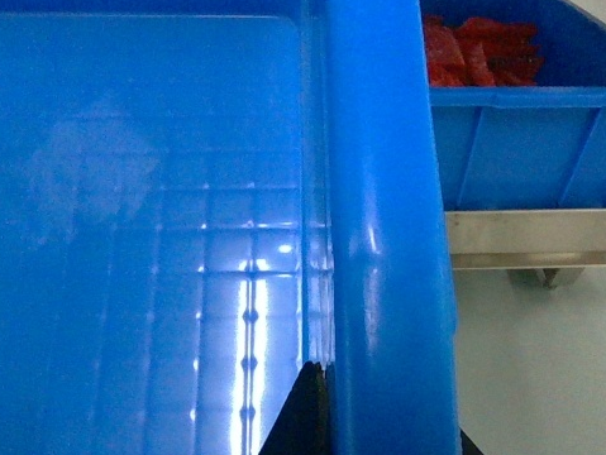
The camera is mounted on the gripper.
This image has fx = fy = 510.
Need the closer of point 383,22 and point 550,220 to the camera. It's point 383,22.
What distance is point 71,396 from the camera at? The camera is 21.3 centimeters from point 71,396.
how far is point 71,396 from point 381,166 in real life Straight line: 19.3 centimeters.
How much farther than point 381,166 is point 185,10 from the camera? By about 21.2 centimeters.
